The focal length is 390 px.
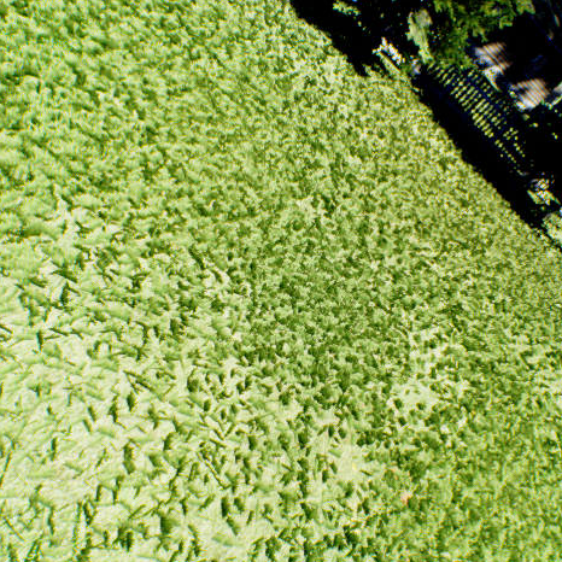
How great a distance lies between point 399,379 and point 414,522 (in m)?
1.31

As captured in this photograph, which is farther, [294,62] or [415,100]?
[415,100]

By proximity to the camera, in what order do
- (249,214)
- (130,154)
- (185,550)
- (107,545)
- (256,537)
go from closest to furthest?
1. (107,545)
2. (185,550)
3. (256,537)
4. (130,154)
5. (249,214)

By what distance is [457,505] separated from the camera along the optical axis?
319 centimetres

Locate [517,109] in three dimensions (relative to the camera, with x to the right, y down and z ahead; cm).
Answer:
(1993, -1433, 3174)

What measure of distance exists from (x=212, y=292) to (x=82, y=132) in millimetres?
1707

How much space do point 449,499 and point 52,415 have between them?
3.14 meters

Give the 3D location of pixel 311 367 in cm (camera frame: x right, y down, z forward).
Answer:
(27, 74, 322)

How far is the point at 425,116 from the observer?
10.7 meters

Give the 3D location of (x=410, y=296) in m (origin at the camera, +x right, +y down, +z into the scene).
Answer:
(1.67, 0.20, 4.81)

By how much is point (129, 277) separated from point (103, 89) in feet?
6.89

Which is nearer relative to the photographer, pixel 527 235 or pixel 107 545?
pixel 107 545

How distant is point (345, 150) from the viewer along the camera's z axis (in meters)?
6.24

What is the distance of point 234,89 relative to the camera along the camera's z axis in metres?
5.31

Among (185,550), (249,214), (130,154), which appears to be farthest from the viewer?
(249,214)

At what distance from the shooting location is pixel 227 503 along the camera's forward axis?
2.27 metres

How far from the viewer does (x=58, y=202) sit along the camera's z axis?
293cm

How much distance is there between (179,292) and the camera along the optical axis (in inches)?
118

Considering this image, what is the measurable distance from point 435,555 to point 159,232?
11.0 ft

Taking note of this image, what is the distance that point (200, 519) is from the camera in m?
2.21

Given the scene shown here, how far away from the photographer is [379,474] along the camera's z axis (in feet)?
9.95

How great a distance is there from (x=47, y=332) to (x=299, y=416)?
69.1 inches
